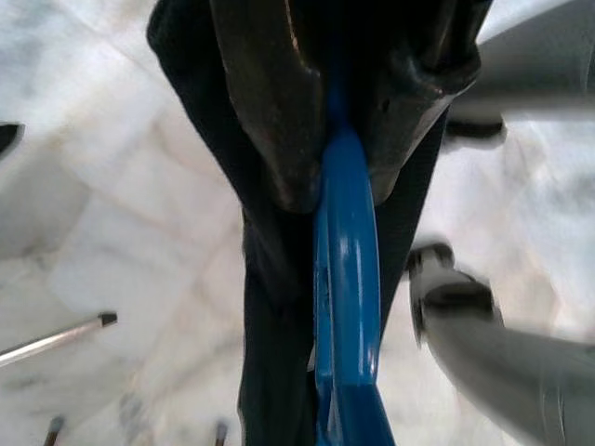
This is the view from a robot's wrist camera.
[INFO] sensor-to-pixel <21, 235> distance: 0.86 meters.
[INFO] farther target (pixel <7, 304>, pixel <535, 154>): Pixel <7, 304>.
[INFO] pixel <62, 19>–pixel <19, 349> distance: 0.69 meters.
[INFO] pixel <7, 304> ↔ pixel <535, 154> distance: 1.25 meters.
